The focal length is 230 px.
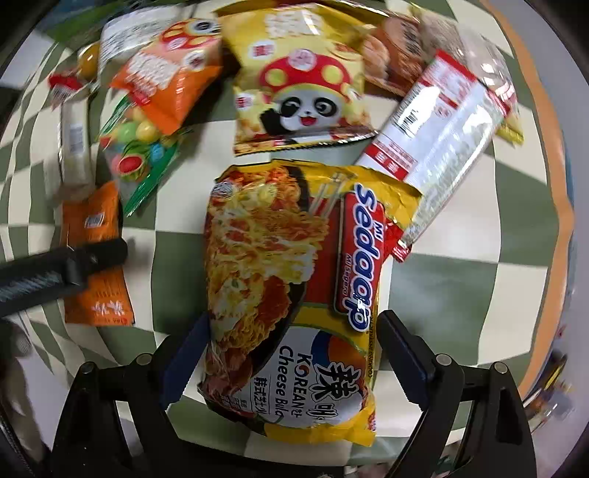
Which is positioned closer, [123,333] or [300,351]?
[300,351]

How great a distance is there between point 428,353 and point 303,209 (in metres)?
0.078

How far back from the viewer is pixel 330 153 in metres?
0.113

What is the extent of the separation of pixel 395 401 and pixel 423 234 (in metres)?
0.106

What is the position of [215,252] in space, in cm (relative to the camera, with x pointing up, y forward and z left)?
(-0.2, 9.7, 3.4)

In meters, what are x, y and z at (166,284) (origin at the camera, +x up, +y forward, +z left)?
(-0.023, 0.129, 0.081)

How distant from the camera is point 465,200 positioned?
0.104 m

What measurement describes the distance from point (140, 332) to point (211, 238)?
0.109 meters

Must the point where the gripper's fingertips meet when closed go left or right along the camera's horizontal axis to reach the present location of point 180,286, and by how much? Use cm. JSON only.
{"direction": "left", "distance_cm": 7.1}

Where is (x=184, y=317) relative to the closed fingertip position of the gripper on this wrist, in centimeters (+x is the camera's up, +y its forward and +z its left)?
(-0.7, 0.0, 7.0)

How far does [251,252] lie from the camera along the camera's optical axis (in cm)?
9.2

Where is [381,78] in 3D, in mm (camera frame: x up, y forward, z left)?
(102, 100, -53)

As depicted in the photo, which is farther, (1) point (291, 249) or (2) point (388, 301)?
(2) point (388, 301)

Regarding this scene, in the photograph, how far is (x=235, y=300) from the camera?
0.091 metres

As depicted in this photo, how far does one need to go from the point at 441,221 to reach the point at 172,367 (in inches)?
5.73

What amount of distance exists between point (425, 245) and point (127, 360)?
0.774 ft

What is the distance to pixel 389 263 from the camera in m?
0.111

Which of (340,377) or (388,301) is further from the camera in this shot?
(388,301)

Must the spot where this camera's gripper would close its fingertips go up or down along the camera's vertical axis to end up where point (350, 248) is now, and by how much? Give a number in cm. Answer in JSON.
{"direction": "up", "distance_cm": 3.7}

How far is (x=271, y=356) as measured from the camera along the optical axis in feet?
0.270

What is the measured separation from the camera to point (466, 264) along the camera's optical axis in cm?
10.5

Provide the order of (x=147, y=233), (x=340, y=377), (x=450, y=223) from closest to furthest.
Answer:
(x=340, y=377) < (x=450, y=223) < (x=147, y=233)

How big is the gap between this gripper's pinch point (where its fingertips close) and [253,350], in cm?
4.8

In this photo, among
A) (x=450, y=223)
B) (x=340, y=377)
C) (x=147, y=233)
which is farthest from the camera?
(x=147, y=233)

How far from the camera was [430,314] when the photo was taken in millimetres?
110

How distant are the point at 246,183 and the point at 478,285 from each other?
0.145m

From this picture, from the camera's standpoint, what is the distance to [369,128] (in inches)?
4.20
